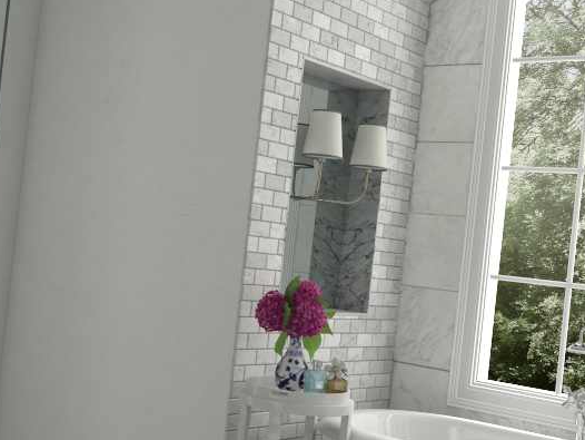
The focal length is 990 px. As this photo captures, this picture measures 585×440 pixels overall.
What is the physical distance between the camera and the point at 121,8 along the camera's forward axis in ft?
15.3

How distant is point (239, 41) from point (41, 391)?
1.96m

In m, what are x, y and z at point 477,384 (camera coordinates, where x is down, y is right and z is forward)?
(0.78, 0.88, 4.67)

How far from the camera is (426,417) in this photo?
4.42m

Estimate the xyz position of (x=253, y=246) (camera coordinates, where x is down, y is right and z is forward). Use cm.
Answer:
(11, -16, 407)

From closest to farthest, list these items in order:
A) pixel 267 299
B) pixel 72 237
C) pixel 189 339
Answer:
pixel 267 299 < pixel 189 339 < pixel 72 237

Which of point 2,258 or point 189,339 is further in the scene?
point 2,258

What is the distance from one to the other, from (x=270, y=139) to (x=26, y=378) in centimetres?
182

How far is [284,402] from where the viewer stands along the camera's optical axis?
11.9ft

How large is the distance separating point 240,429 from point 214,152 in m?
1.17

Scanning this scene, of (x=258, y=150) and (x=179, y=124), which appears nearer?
(x=258, y=150)

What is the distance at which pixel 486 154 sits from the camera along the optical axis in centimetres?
475

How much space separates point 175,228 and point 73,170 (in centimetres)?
76

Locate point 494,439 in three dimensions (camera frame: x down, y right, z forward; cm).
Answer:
(95, 88, 428)

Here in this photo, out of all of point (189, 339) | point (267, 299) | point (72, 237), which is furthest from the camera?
point (72, 237)

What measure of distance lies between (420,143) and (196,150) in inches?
50.6

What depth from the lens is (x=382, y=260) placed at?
4828 millimetres

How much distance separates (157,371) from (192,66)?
4.41ft

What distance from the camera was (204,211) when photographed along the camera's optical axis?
4210 millimetres

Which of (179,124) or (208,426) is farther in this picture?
(179,124)

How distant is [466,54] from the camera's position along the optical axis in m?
4.87

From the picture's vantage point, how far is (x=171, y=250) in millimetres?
4306

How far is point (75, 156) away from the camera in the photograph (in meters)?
4.77
